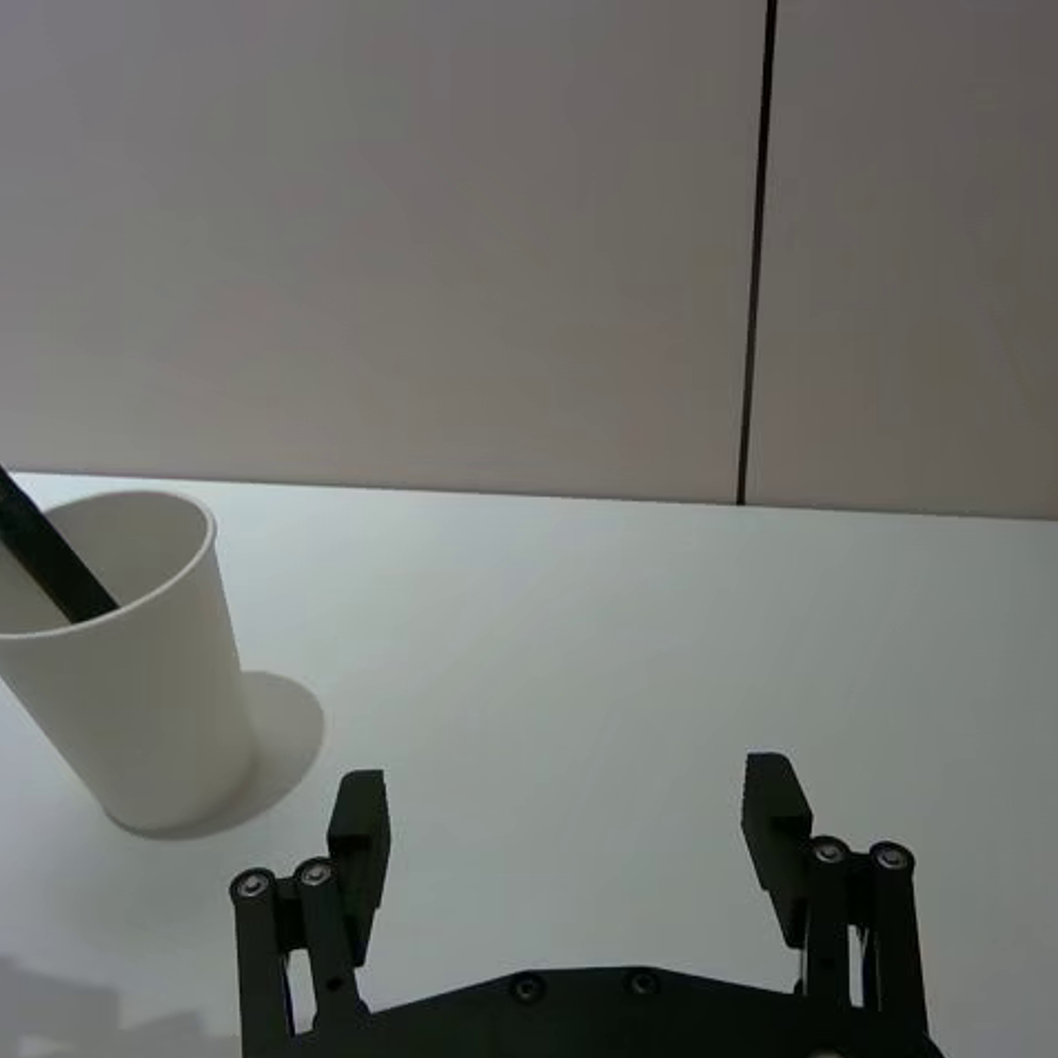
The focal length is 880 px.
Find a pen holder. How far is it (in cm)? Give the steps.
Position in the image: (127, 668)
Opposite edges: (40, 728), (221, 577)
Size in the image = √((221 − 40)² + (728 − 577)²) = 236 px
Actual size ≈ 7.9 cm
Depth = focal length × actual size / size in the image = 880 × 7.9 / 236 = 29.5 cm
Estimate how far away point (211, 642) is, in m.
0.312
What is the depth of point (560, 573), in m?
0.462
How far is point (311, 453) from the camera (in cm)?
53.6
